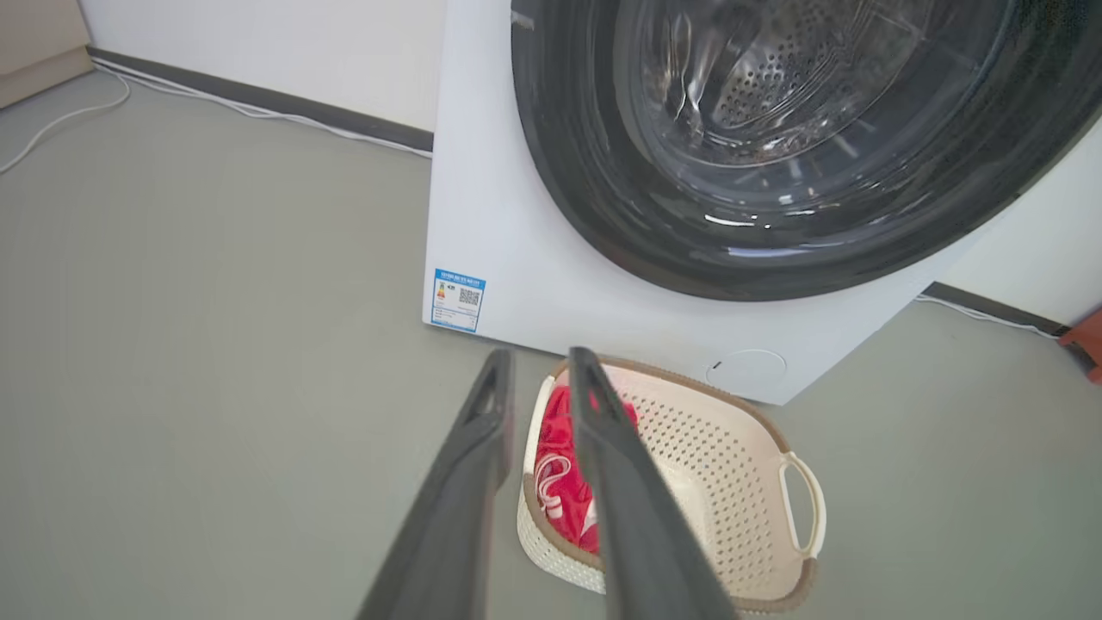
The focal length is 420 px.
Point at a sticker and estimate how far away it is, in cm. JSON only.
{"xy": [457, 289], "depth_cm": 55.1}
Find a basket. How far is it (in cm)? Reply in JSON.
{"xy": [717, 449], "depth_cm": 52.9}
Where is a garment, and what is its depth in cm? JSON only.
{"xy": [564, 493], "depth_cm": 40.9}
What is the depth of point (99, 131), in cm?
74.8
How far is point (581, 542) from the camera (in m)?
0.393
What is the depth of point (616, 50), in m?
0.350
